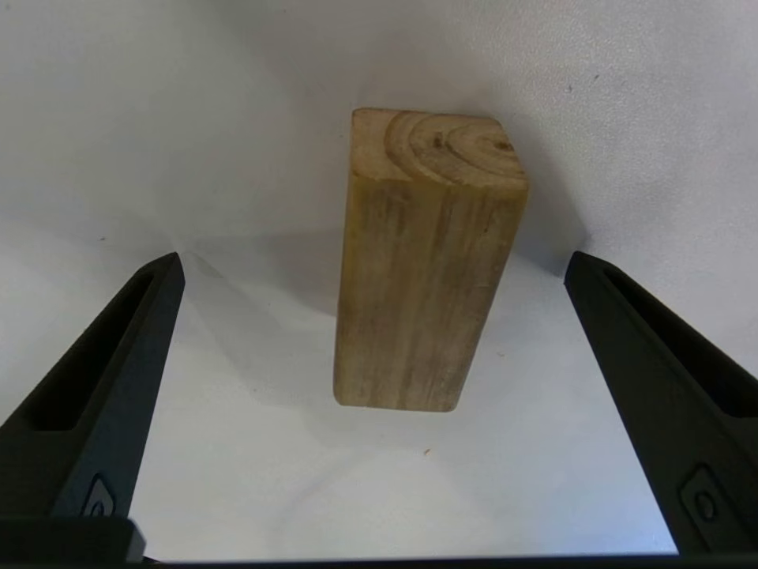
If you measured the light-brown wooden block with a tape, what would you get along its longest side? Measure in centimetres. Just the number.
6.4
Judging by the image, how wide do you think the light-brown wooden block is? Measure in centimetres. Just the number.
2.9
